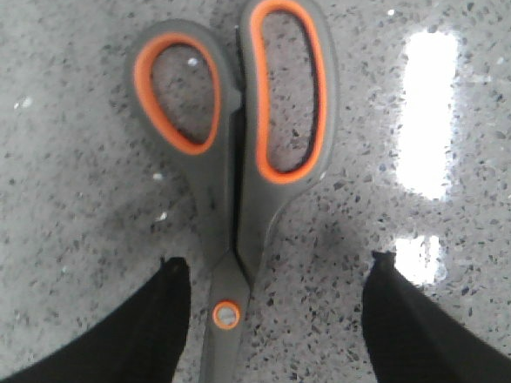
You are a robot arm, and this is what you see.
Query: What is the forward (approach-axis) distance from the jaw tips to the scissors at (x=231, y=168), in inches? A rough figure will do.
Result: 2
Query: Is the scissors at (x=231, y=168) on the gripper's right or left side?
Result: left
